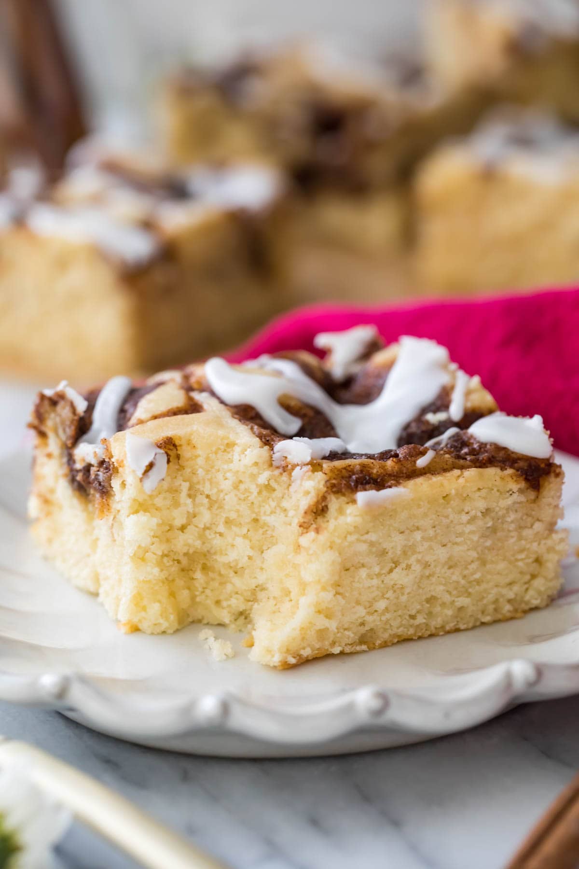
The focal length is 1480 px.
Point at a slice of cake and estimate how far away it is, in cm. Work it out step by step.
Location: (299, 496)
Edge pixels: (34, 487), (560, 509)
Size in the image = sqrt((560 - 34)^2 + (509 - 487)^2) = 526 px
Physical size: about 8.5 cm
Distance from the camera = focal length * physical size / size in the image = 1480 * 8.5 / 526 = 23.9 cm
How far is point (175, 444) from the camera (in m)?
0.237
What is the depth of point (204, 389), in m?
0.259
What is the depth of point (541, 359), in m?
0.290
